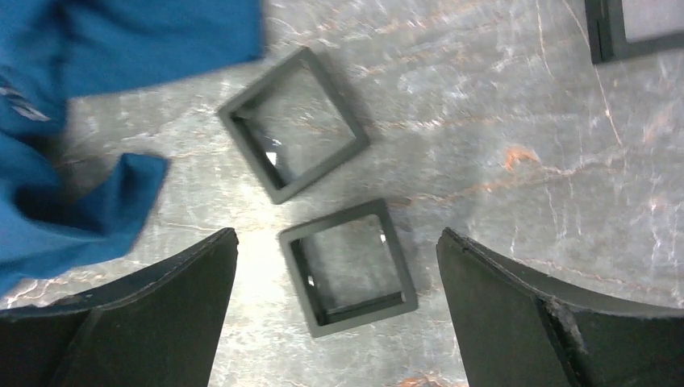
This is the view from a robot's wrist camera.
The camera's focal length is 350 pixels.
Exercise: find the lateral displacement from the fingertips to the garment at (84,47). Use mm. Left by 172 mm
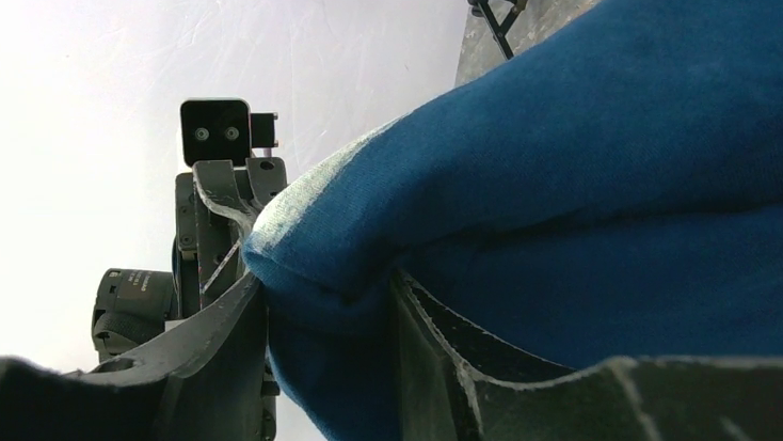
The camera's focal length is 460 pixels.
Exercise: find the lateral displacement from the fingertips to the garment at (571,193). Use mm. Right by 70 mm
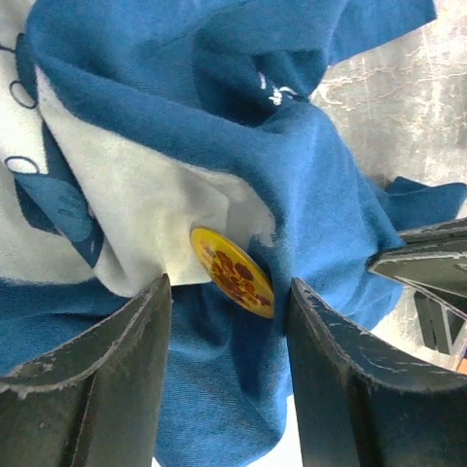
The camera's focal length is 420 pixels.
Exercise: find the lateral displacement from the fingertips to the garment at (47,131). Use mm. Left by 52 mm
